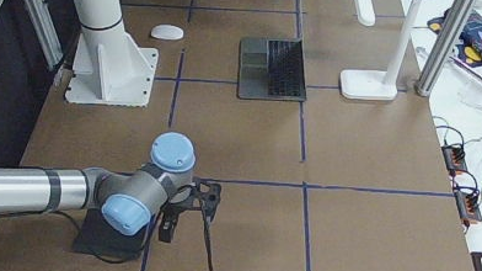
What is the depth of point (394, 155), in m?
1.302
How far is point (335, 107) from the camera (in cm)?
140.9
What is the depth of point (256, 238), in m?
1.145
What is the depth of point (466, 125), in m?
1.509
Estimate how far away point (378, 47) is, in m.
1.580
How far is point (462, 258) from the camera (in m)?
1.115
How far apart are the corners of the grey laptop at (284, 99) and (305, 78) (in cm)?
11.9
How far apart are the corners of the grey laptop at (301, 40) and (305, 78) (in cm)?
16.3
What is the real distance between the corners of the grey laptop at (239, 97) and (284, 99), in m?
0.144
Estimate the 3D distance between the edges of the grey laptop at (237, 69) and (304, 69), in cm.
21.9
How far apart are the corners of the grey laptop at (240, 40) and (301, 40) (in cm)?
21.1
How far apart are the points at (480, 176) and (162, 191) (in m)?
1.052
